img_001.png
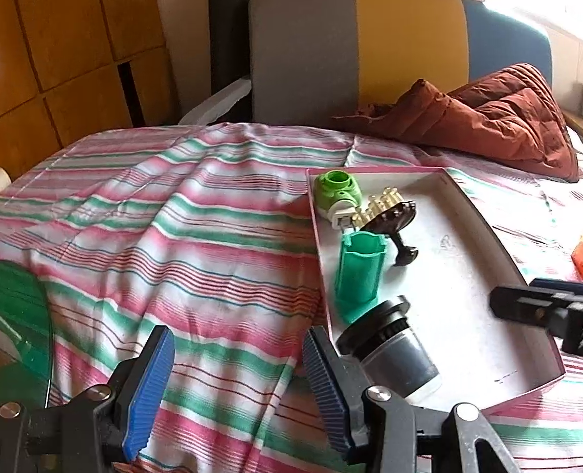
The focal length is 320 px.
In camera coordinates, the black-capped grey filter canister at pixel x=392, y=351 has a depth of 6.8 inches.
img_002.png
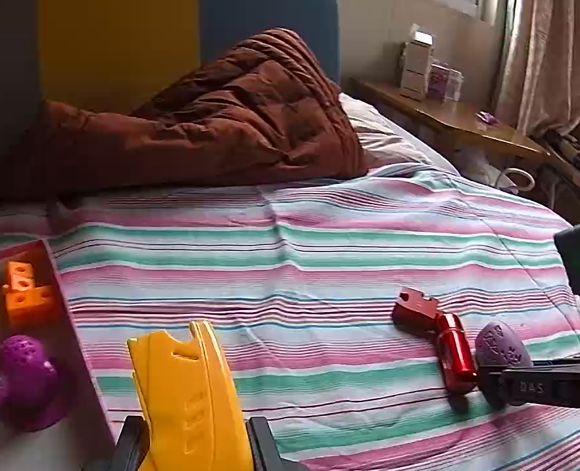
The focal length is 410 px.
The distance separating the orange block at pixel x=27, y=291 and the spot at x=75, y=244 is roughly 3.9 inches.
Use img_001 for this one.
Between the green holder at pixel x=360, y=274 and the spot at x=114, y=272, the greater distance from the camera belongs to the spot at x=114, y=272.
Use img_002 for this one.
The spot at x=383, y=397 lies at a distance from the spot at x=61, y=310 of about 9.1 inches.
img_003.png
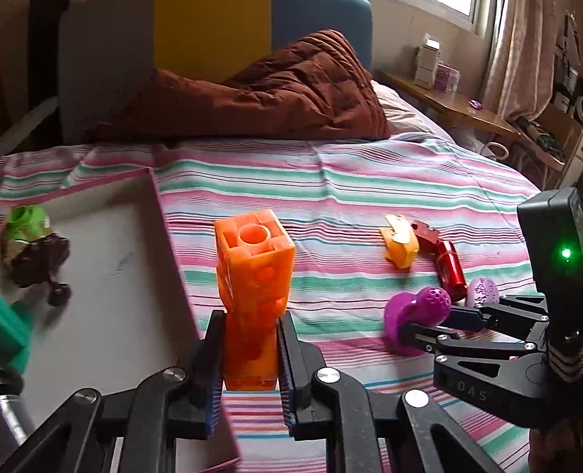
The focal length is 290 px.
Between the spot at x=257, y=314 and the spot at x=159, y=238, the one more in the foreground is the spot at x=257, y=314.
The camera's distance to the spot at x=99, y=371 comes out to 6.1 inches.
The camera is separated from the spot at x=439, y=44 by 34.5 inches.
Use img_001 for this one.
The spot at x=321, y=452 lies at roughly 6.4 inches from the camera.
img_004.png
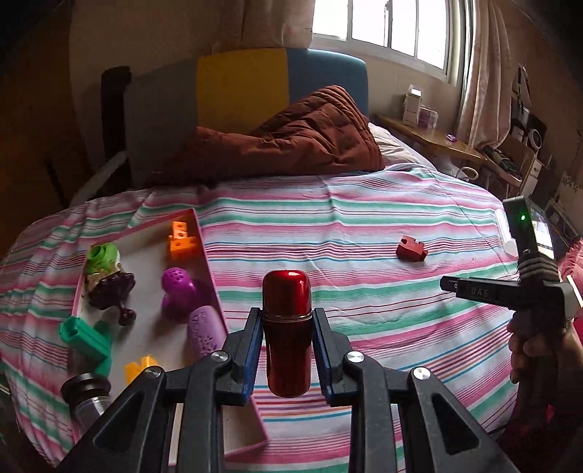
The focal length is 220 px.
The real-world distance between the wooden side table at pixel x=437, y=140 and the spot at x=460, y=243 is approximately 31.9 inches.
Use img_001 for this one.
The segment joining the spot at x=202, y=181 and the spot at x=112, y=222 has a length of 5.4 inches.
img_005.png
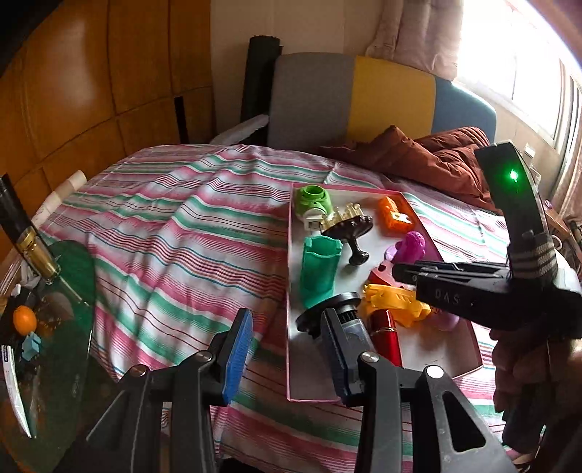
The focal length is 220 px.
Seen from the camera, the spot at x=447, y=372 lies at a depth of 6.1 inches.
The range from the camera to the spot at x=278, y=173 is 16.7 inches.
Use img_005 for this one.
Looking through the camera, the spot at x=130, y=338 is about 7.0 inches away.
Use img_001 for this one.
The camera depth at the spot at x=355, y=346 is 7.2 inches.
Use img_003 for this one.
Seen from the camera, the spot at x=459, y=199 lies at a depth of 16.2 inches.
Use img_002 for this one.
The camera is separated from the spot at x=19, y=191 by 14.7 inches.
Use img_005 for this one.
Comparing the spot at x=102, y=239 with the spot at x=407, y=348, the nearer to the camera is the spot at x=407, y=348.
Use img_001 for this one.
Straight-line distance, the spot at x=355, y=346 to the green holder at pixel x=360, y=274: 2.4 inches.
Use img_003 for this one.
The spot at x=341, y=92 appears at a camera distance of 19.8 inches.
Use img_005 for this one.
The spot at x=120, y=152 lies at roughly 26.6 inches from the camera.
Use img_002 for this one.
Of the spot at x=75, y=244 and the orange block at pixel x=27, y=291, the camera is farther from the spot at x=75, y=244.
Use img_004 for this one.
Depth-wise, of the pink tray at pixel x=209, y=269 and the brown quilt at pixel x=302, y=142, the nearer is the pink tray.
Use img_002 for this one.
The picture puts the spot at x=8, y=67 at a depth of 28.5 inches.
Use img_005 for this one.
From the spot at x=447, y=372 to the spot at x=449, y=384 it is 6.3 inches.
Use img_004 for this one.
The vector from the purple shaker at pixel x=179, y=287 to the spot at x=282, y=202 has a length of 8.9 inches.
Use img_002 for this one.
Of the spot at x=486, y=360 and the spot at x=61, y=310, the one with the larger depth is the spot at x=486, y=360.
